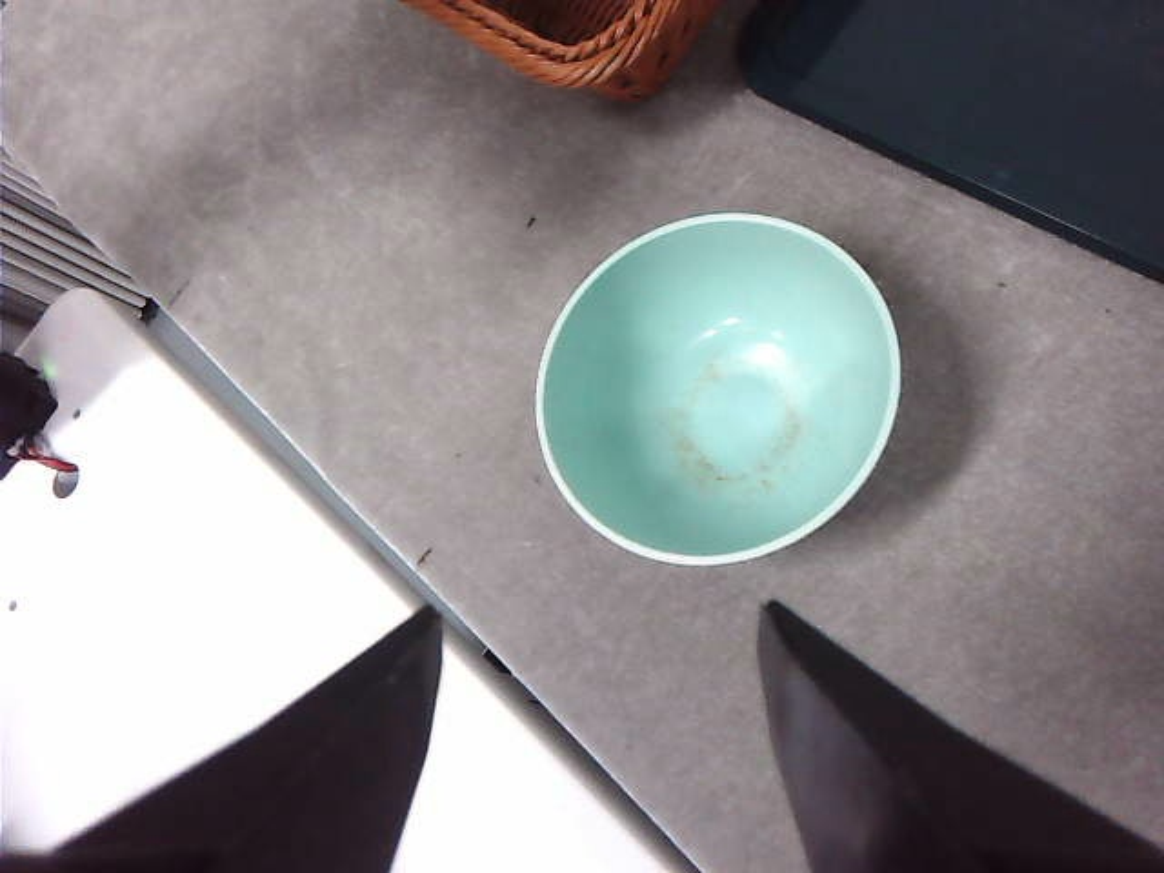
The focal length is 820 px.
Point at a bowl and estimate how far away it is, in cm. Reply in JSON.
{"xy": [719, 386], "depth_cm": 32.3}
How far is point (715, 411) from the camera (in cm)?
32.2
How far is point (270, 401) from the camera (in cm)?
40.6
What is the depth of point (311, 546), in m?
0.38
